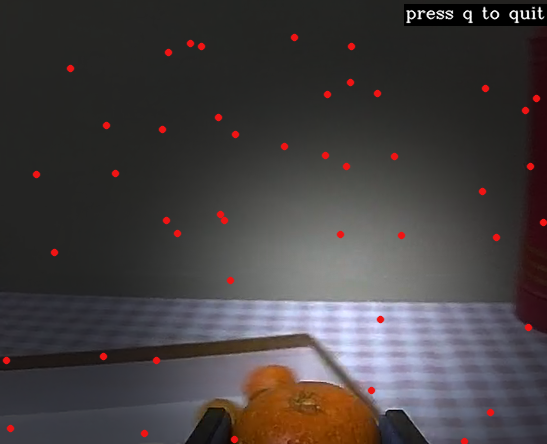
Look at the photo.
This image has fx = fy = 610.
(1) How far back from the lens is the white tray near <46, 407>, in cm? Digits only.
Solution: 40.6
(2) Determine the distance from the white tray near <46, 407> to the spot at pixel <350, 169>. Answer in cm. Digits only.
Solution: 41.9
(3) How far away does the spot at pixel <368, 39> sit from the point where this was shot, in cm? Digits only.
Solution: 65.5
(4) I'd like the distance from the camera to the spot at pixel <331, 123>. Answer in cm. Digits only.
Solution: 67.6
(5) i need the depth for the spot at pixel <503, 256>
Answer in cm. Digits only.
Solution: 67.5
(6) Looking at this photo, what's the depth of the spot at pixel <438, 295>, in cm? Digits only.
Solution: 69.3
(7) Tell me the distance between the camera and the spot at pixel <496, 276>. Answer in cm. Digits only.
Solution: 68.0
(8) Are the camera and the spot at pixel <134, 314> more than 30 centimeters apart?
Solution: Yes
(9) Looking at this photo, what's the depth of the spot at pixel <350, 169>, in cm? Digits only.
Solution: 68.2
